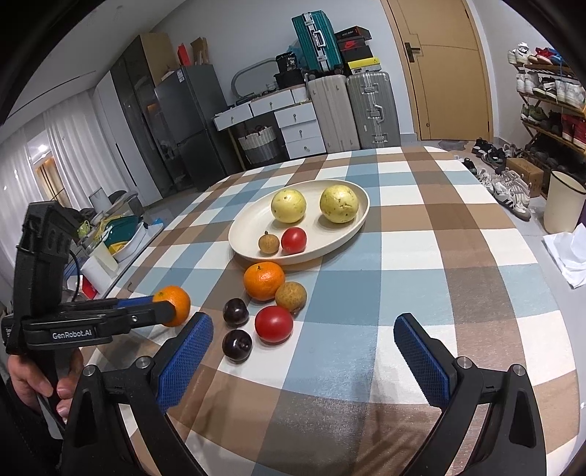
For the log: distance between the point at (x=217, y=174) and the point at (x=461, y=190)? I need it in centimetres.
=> 253.4cm
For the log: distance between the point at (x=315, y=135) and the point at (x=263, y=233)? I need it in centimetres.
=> 182.4cm
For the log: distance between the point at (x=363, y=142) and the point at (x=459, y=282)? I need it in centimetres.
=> 189.1cm
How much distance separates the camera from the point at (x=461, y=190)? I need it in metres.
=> 0.285m
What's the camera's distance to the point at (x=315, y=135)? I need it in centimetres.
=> 182.4cm
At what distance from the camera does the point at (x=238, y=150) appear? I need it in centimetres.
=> 220.0cm
